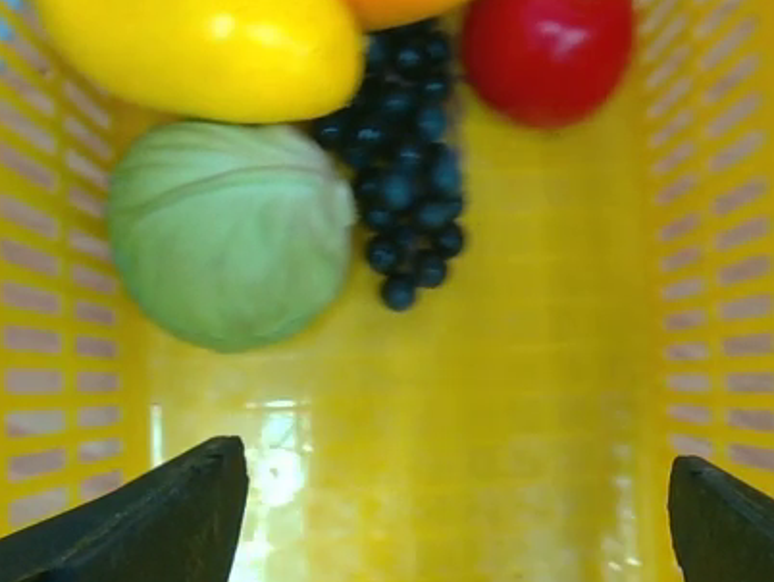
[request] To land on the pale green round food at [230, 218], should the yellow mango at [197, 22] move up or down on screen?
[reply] down
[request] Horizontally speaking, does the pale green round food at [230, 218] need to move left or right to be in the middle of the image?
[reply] right
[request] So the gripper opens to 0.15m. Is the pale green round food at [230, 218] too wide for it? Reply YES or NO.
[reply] NO
